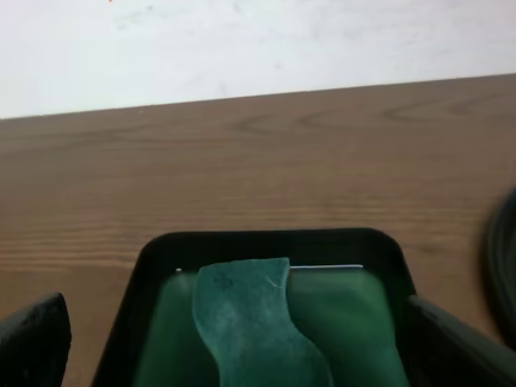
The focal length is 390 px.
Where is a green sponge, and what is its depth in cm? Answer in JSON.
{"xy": [269, 358], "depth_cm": 22.5}
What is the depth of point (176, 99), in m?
0.62
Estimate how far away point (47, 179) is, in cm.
47.7
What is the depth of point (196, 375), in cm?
24.4
